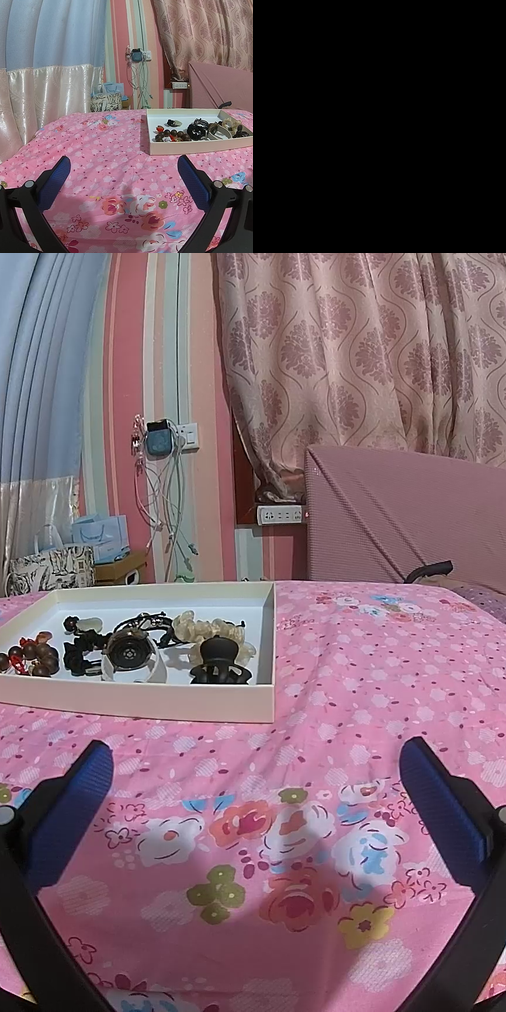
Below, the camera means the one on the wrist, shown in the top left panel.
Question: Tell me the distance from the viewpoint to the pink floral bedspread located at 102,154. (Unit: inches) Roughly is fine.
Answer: ~11 inches.

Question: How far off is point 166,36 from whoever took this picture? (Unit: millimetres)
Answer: ~867 millimetres.

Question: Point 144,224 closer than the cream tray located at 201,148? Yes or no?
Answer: Yes.

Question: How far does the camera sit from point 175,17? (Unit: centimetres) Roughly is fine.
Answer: ~80 centimetres.

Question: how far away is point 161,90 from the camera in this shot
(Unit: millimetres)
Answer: ~1144 millimetres.

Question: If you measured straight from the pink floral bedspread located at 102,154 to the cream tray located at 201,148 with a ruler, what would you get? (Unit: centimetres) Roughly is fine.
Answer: ~23 centimetres.

